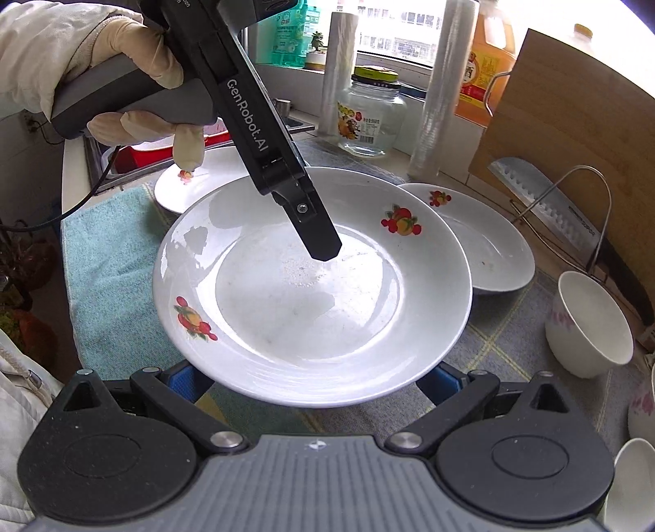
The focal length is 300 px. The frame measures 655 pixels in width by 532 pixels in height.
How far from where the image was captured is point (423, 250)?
0.584ft

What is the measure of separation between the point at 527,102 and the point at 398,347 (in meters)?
0.372

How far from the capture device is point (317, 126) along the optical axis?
579mm

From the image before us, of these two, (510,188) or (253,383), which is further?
(510,188)

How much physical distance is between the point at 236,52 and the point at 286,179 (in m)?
0.065

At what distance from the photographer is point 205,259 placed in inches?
6.60

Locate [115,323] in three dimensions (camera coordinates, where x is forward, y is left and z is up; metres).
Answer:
(0.203, 0.161, -0.034)

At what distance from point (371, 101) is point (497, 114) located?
195 mm

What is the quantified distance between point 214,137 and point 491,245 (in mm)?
467

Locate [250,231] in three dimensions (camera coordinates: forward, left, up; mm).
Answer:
(194, 43, 32)

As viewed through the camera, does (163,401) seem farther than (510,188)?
No

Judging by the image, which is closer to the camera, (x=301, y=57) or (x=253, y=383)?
(x=253, y=383)

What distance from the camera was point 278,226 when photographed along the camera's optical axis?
0.200 meters

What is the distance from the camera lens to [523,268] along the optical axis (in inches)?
10.42

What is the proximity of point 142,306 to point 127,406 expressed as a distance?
16.7 centimetres

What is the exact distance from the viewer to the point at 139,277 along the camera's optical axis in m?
0.240

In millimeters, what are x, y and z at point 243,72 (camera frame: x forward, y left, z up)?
(105, 31, 89)

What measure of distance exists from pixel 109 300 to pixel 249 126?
0.198 meters

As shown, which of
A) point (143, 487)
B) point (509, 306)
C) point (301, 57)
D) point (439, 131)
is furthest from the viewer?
point (301, 57)

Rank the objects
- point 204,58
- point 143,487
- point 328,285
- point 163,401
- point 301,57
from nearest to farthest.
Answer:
point 143,487, point 163,401, point 204,58, point 328,285, point 301,57

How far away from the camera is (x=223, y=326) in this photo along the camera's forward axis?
0.482ft

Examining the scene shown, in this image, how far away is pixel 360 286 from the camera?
0.574ft

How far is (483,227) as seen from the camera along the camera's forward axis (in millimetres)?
331
